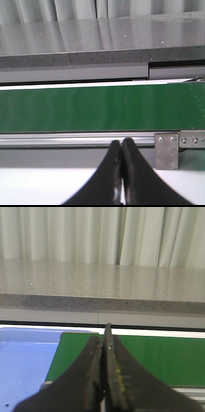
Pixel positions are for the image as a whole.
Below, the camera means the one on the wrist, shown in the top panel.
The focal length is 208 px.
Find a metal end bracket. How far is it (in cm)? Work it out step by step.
Position in the image: (168, 150)
Endpoints: (155, 151), (178, 151)
Span in the image = 178 − 155 = 23 px
Real span ≈ 3.1 cm
Depth = focal length × real span ÷ span in the image = 208 × 3.1 ÷ 23 = 28.0 cm
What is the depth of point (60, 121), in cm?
31.9
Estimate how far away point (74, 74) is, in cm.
57.9
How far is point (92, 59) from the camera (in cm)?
53.9
